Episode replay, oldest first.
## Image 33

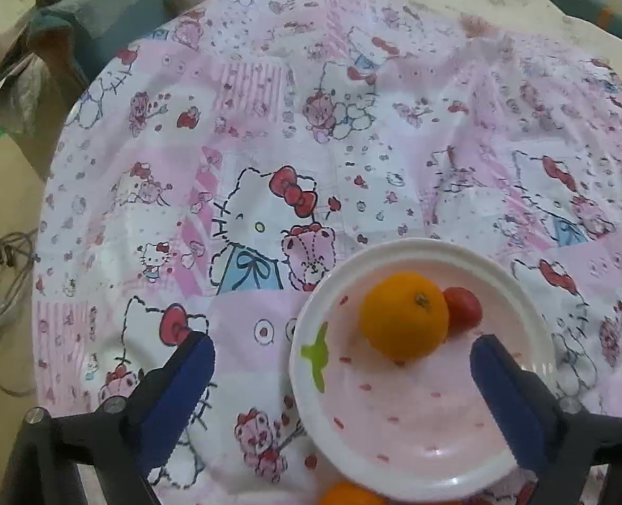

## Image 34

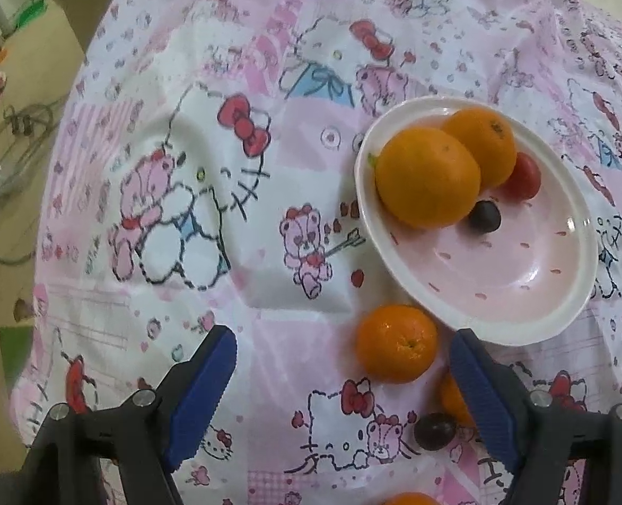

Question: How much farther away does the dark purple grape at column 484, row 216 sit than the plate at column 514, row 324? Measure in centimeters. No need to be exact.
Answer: The dark purple grape at column 484, row 216 is farther by 3 cm.

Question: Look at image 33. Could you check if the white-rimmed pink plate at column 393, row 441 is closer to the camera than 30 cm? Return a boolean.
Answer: true

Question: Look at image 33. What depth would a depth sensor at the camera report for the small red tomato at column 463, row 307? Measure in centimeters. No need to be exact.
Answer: 22 cm or so.

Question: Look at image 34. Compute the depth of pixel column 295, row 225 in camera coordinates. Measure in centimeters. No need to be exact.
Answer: About 19 cm from the camera.

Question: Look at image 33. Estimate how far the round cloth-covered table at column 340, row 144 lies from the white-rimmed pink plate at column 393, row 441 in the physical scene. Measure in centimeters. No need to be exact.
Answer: I'd say 28 cm.

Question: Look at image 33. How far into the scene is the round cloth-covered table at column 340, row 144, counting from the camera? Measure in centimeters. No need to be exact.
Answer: The depth is 33 cm.

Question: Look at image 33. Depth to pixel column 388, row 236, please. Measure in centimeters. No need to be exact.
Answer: It's about 27 cm away.

